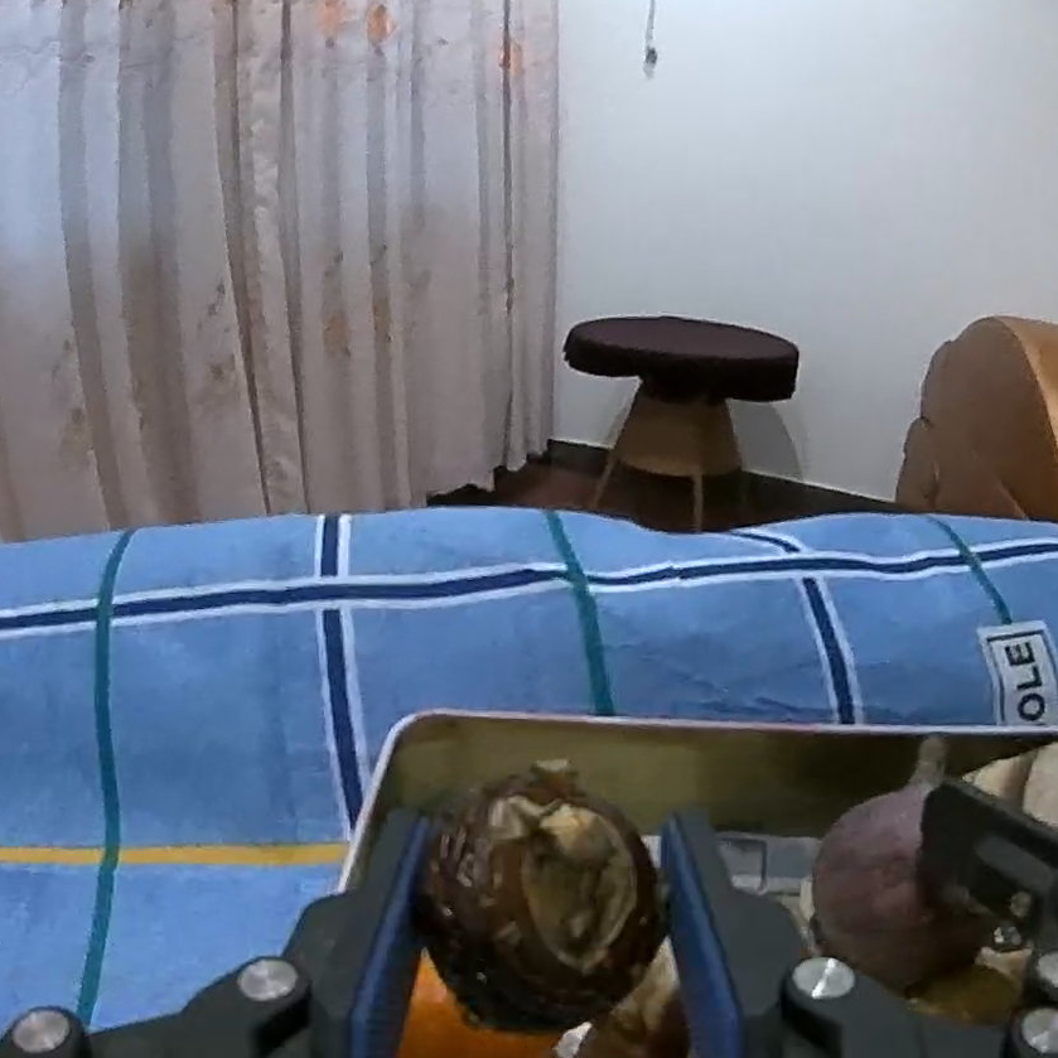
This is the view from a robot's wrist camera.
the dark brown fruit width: 35 mm
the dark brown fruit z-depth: 96 mm
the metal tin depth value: 197 mm
